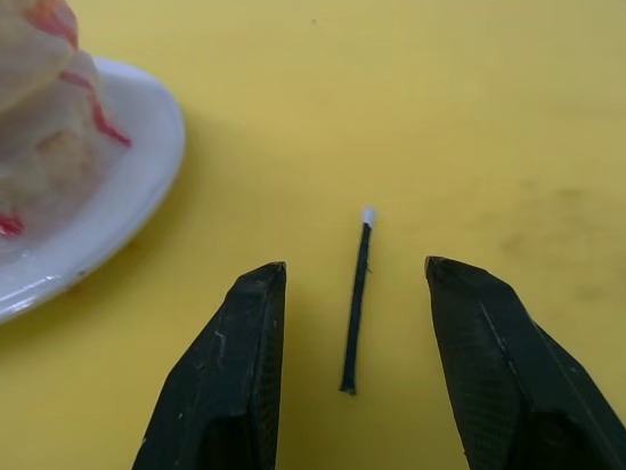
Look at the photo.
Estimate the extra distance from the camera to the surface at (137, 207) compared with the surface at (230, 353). 4.9 cm
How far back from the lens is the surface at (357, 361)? 9.8 cm
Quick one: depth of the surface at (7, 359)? 10.1 cm
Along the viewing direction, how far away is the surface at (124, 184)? 12.0 cm
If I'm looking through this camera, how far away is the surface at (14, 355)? 10.2 cm
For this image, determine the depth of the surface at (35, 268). 10.2 cm
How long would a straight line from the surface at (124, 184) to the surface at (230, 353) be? 7.2 cm
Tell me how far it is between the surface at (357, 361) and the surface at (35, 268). 7.6 cm
